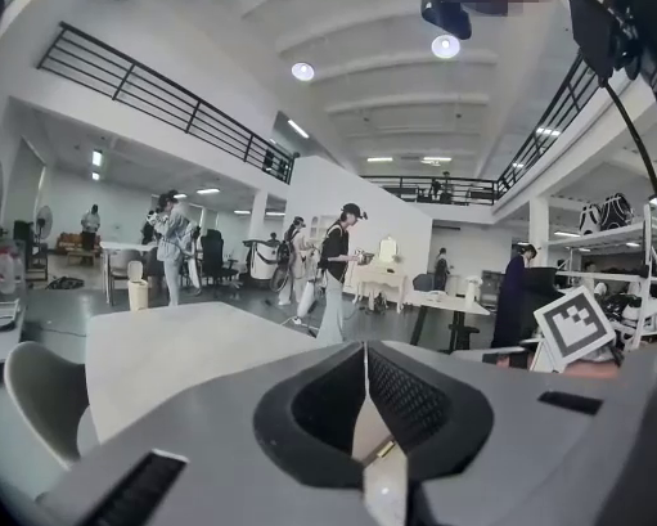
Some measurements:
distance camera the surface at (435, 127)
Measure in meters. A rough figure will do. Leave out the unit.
5.0
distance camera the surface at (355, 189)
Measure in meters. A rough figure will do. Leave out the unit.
4.2
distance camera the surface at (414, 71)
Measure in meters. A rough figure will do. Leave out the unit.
3.3
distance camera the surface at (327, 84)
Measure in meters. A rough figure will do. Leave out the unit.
4.5
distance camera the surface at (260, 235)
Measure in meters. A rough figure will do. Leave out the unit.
4.7
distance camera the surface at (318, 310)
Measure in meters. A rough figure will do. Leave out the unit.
3.3
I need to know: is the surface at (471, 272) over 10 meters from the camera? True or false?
false
